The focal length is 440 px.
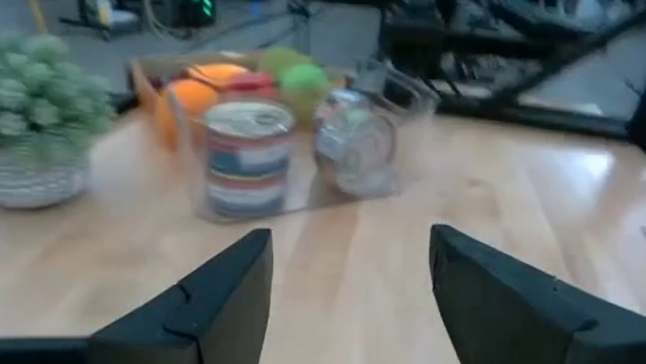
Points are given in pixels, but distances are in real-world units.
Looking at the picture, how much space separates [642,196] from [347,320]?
0.419 meters

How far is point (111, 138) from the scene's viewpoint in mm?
531

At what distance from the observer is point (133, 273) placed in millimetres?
337

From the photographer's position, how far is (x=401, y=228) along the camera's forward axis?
422 mm

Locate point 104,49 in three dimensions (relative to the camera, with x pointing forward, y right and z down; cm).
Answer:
(353.6, -183.6, -111.2)

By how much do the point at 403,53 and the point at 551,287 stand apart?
0.659 m

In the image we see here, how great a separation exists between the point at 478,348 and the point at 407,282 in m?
0.280

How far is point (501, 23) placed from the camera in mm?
1033

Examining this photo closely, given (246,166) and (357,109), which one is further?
(357,109)

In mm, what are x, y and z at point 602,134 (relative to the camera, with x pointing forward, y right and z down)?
(665, 422, -73)

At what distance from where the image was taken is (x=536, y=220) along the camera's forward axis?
1.496ft

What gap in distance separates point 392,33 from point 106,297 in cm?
54.3

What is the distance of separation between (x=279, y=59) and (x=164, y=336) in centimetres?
62.9

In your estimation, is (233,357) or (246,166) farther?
(246,166)

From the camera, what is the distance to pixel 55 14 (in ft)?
12.817

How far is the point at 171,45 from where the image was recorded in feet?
12.235

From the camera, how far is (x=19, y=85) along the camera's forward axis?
1.094ft

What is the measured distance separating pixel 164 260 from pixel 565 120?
0.624 m

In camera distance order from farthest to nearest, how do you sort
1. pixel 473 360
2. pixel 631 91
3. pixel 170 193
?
pixel 631 91
pixel 170 193
pixel 473 360

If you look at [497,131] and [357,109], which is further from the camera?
[497,131]

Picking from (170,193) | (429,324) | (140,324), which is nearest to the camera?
(140,324)

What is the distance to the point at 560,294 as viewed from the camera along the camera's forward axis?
70mm

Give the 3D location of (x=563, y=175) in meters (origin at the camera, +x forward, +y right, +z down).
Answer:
(0.548, 0.298, -0.008)
